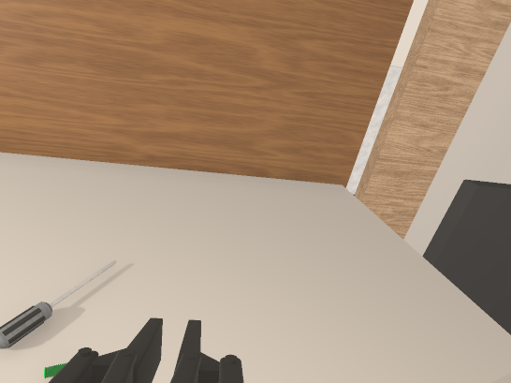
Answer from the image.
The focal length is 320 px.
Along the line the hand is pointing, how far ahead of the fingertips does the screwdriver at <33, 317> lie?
4.2 inches ahead.
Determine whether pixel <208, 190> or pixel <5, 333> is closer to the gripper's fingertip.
Closest is pixel <5, 333>.
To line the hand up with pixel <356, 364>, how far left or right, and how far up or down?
5.8 inches to the right and 3.1 inches down, then it's aligned.
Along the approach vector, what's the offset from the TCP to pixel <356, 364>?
About 5.2 inches.
